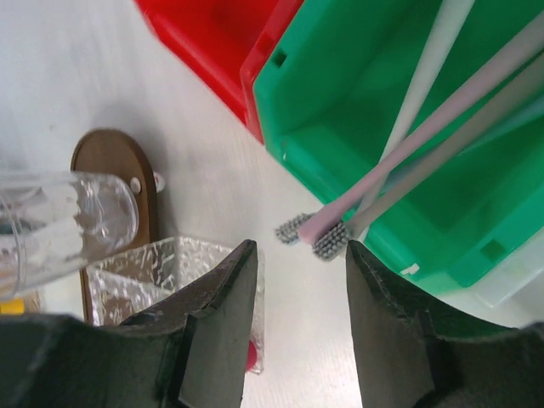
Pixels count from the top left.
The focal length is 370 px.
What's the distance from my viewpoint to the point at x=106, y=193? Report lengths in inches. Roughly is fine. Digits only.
11

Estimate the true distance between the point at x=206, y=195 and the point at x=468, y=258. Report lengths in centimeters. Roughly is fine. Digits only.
21

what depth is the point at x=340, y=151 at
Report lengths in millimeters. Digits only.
213

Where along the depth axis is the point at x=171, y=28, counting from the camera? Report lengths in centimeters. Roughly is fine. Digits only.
23

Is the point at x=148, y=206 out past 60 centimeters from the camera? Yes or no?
No

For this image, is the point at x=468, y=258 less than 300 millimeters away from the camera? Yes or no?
Yes

